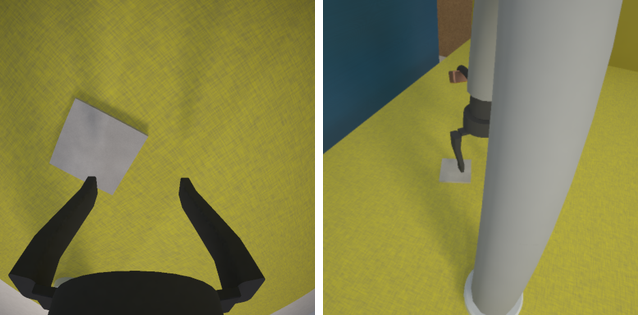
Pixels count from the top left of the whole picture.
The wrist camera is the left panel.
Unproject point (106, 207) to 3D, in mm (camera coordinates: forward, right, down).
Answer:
(214, -54, 52)

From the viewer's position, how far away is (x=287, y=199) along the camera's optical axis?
0.224 m

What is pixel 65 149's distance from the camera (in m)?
0.180

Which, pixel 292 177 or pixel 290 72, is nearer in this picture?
pixel 290 72

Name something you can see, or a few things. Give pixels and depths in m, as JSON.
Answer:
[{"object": "tile", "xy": [97, 146], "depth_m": 0.180}]

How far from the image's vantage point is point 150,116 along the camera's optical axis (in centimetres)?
17.6

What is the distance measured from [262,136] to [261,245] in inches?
6.45

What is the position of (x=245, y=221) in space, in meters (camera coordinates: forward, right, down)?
(0.233, 0.106, 0.076)

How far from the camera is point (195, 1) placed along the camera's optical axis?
13.7 centimetres

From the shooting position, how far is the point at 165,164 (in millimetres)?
196

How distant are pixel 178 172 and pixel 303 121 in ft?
0.471

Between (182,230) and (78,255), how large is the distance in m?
0.142

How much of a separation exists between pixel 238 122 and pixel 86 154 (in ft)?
0.460

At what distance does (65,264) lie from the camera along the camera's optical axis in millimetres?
257

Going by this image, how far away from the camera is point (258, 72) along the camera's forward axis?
16.3cm

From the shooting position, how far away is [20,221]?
0.726 feet
